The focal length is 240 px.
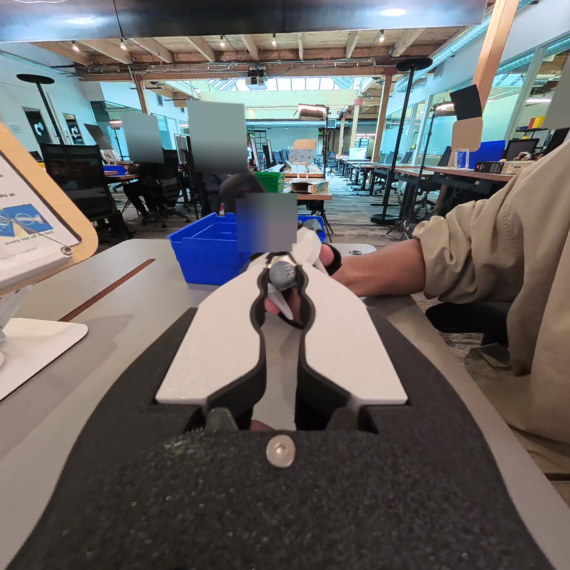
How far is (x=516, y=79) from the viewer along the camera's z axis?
3762 mm

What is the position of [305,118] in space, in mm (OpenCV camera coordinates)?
(216, -1721, 2469)

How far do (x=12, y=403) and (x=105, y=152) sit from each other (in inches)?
166.39

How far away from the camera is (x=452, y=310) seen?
1.509 ft

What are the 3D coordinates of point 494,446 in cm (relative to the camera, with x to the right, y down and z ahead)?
(19.3, 14.9, 22.1)

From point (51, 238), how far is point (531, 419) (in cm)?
64.3

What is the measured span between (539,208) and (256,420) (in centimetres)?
42.7

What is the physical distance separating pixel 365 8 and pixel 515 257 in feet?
14.485

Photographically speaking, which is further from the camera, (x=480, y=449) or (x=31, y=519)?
(x=31, y=519)

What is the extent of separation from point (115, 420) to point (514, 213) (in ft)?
1.526

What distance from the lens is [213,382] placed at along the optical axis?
6.7 centimetres

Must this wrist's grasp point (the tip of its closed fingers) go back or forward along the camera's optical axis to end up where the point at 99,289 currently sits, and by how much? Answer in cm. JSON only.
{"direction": "forward", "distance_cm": 33.2}

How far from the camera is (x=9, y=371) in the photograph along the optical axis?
0.292 m

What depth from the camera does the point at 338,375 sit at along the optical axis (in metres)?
0.069

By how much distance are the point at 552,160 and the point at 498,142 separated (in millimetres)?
2450

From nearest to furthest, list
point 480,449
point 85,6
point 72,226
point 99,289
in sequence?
point 480,449
point 72,226
point 99,289
point 85,6

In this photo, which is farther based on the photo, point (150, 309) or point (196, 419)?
point (150, 309)

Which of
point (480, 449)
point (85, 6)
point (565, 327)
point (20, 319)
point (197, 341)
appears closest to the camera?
point (480, 449)

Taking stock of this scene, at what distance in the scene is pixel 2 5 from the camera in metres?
3.288

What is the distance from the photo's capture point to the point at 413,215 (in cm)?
329.6

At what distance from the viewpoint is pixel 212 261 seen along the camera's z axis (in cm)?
45.5

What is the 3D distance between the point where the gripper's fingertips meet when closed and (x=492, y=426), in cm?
27.2

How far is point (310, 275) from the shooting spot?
0.115 meters

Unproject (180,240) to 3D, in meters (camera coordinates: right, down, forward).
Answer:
(-0.210, -0.090, 0.483)

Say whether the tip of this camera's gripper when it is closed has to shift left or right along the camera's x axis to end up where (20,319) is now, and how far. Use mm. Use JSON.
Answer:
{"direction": "left", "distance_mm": 420}

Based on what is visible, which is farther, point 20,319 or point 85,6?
point 85,6

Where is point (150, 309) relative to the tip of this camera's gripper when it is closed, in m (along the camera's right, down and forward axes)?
(-0.234, 0.052, 0.273)
